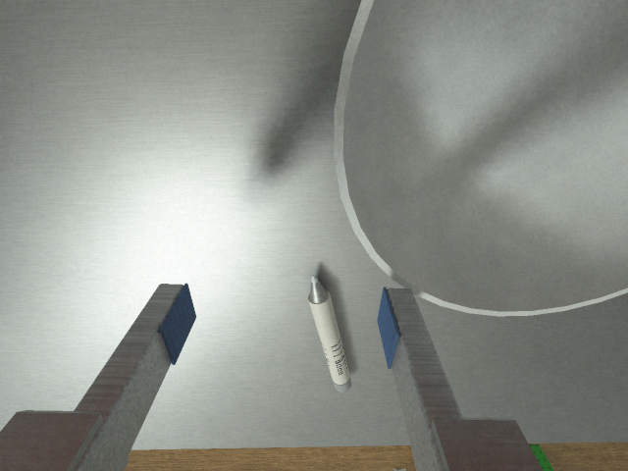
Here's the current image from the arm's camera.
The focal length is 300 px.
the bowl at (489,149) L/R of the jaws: right
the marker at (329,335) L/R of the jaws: right
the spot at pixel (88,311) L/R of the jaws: left
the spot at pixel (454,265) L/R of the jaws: right
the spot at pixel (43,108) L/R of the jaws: left
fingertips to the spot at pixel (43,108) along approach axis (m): 0.055
